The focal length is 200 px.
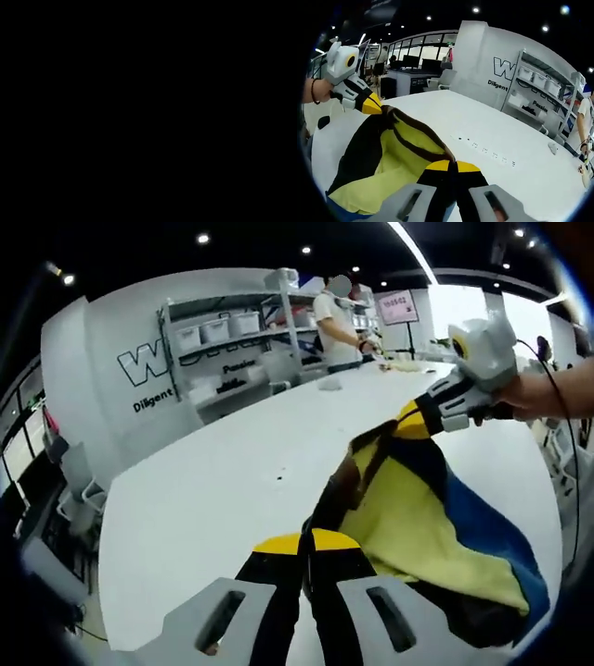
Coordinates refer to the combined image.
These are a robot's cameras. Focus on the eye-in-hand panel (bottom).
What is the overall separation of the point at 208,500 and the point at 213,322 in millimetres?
1961

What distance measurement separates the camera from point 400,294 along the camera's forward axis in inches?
54.50

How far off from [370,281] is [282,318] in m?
3.45

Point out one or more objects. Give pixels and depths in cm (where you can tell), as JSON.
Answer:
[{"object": "person", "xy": [338, 323], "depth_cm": 127.5}, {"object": "white table", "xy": [213, 499], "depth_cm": 35.6}, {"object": "garment", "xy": [418, 518]}]

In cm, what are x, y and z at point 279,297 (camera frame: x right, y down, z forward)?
(-29.8, -203.5, 216.2)

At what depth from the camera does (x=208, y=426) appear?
792 mm

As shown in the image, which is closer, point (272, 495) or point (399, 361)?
point (272, 495)

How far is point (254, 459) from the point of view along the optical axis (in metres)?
0.47

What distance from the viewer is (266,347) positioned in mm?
2715

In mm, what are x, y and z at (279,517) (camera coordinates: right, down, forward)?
(-35, 115, 292)

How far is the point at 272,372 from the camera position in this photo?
202.8cm

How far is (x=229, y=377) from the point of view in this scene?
242.3cm

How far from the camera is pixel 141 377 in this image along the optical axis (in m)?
1.59

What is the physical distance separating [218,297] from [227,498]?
2.19 metres

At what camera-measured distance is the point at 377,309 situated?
3742 mm

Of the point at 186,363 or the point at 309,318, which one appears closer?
the point at 186,363

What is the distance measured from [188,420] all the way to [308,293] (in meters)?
2.54

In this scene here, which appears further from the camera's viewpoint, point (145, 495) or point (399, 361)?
point (399, 361)
